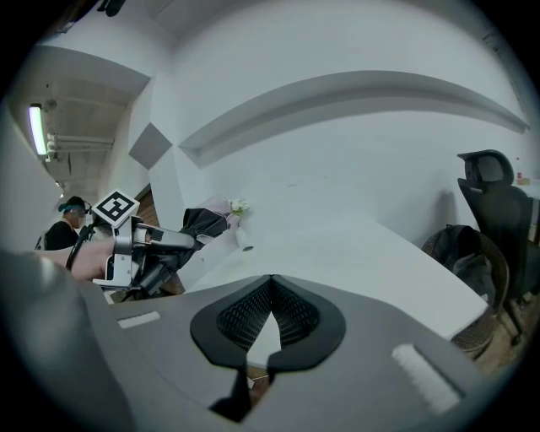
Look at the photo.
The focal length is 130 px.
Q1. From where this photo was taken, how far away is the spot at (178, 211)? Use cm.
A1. about 67.3 centimetres

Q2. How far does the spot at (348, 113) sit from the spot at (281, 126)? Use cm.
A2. about 36.0 centimetres

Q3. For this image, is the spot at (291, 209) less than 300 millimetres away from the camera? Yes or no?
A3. no

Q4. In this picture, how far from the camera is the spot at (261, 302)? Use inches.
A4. about 3.4 inches

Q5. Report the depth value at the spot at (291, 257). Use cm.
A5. about 47.9 centimetres

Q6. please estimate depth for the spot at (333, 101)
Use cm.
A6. about 49.0 centimetres

